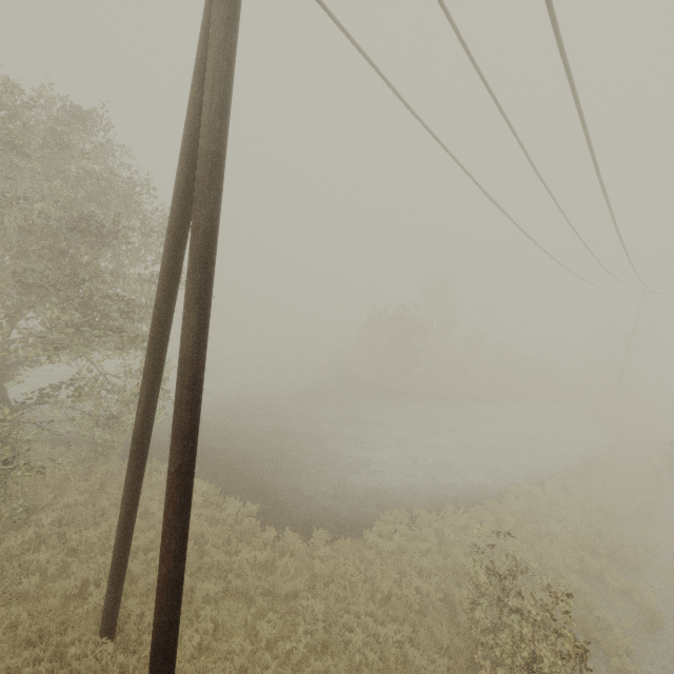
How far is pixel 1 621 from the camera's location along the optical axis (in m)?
6.72

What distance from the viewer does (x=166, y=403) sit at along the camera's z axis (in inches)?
698

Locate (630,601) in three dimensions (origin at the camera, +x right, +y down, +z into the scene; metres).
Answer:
(9.06, 8.18, 10.41)

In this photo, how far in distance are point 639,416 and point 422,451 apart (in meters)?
28.6

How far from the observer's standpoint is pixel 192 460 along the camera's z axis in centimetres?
330

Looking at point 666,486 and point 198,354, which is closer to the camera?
point 198,354

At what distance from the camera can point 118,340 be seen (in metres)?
9.24

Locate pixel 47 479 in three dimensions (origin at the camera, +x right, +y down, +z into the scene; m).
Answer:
(-9.05, 4.47, 10.55)

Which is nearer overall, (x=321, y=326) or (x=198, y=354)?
(x=198, y=354)

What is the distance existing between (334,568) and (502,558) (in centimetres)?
434

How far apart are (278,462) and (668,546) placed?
52.6 feet

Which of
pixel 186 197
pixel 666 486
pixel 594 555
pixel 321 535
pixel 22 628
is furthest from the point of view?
pixel 666 486

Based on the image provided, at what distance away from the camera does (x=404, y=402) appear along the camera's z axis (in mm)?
25172

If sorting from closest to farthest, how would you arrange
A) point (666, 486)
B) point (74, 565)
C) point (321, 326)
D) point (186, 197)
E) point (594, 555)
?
point (186, 197) → point (74, 565) → point (594, 555) → point (666, 486) → point (321, 326)

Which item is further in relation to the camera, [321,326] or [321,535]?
[321,326]

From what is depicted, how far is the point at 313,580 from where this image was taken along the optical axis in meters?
9.21

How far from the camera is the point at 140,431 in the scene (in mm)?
4691

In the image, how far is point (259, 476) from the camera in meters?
13.2

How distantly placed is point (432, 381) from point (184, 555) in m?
29.3

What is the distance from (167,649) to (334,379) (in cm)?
2383

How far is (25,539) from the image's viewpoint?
8227 mm
